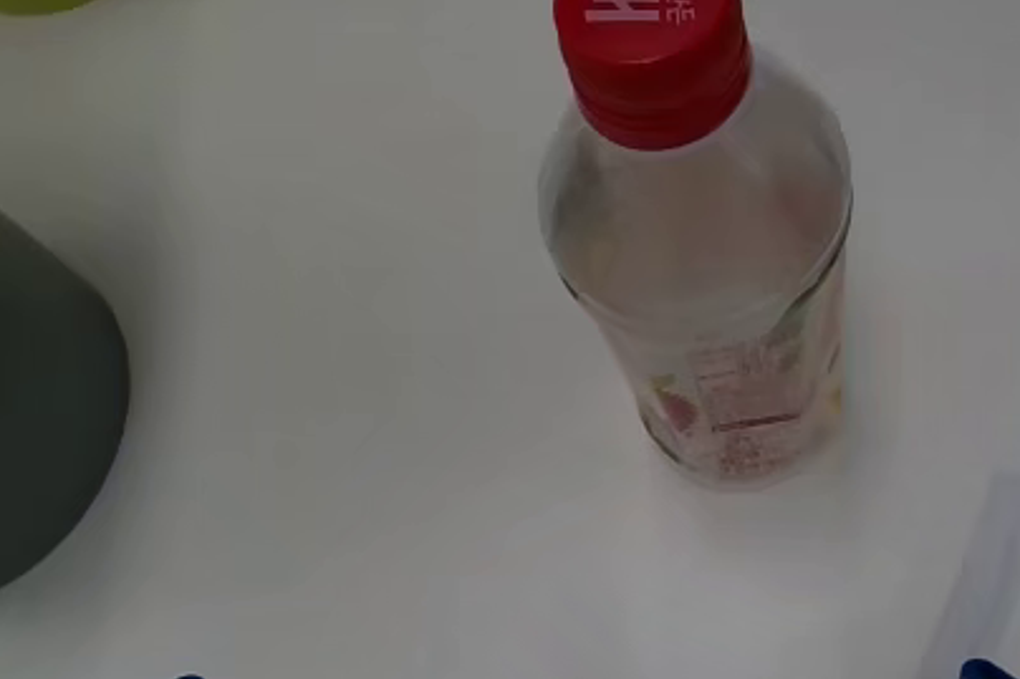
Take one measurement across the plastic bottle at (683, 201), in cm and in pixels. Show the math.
Physical size ≈ 6.4 cm
Edge pixels: (541, 201), (849, 201)
Size in the image = 849 - 541 = 308 px
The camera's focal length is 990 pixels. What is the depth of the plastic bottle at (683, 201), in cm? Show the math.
Depth = focal length × physical size / size in the image = 990 × 6.4 / 308 = 20.6 cm
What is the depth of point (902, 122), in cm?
37.4
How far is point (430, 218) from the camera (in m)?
0.404
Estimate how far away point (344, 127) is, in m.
0.426
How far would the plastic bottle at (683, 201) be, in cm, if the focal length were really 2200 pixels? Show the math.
Depth = focal length × physical size / size in the image = 2200 × 6.4 / 308 = 45.7 cm
